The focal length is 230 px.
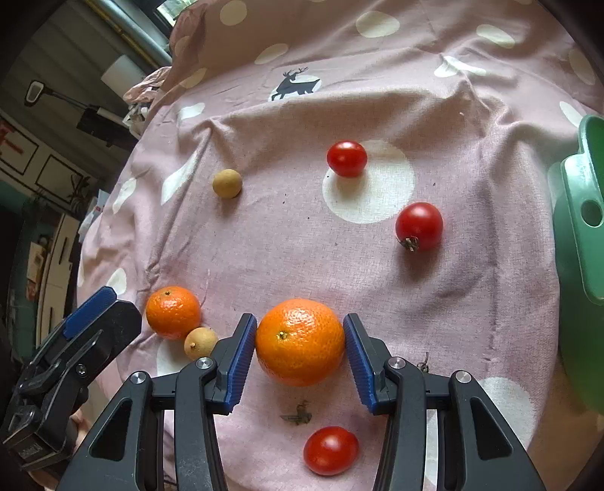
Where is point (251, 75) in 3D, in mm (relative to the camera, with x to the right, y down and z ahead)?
(-80, -301, 287)

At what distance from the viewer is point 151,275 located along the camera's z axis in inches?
6.70

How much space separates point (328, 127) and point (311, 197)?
6.5 cm

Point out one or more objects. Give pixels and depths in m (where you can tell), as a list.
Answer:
- green bowl (581, 234)
- dry stem scrap (298, 415): 0.121 m
- cherry tomato (331, 450): 0.087 m
- tan longan (200, 343): 0.138 m
- pink spotted cloth (264, 246): 0.172 m
- big mandarin (300, 342): 0.098 m

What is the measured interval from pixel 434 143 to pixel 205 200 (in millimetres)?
200

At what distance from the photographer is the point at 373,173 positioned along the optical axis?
0.159m

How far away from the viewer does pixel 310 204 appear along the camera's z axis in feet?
0.554

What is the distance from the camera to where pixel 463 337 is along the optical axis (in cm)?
9.9

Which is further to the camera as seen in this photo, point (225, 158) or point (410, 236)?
point (225, 158)

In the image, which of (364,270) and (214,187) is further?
(214,187)

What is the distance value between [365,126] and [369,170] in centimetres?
4.0

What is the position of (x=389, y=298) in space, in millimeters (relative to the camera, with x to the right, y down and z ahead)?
(51, 23, 128)

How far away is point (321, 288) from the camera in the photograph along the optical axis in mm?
145

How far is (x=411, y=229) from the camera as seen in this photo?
4.55 inches

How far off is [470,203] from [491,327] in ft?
0.232

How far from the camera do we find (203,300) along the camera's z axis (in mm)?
176

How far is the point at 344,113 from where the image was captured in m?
0.161

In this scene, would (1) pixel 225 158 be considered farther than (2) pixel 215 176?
Yes
